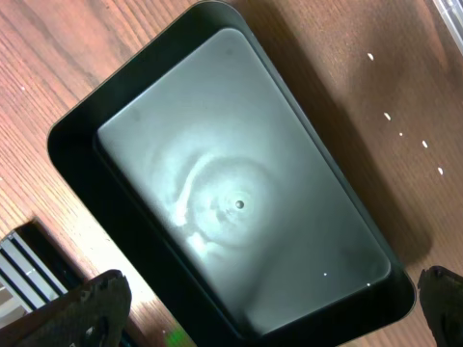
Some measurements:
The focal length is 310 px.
- sideways offset the black tray located at 193,160 vs gripper
- Left by 2.6 inches
- How much does the wrist need to advance for the fingertips to be even with the black tray located at 193,160?
- 7.0 inches
